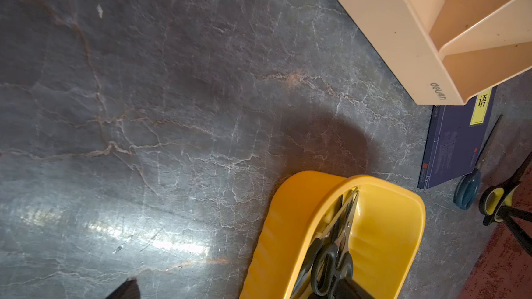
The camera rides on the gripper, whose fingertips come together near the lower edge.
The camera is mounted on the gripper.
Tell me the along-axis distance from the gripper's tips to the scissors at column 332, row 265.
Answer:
8.9 cm
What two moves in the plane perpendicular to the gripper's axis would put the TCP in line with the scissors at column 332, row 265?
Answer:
9.9 cm to the right and 8.9 cm down
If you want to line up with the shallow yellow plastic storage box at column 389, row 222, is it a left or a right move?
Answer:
right
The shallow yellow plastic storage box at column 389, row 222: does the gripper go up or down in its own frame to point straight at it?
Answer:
down
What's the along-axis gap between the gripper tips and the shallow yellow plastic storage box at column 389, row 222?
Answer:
11.8 cm
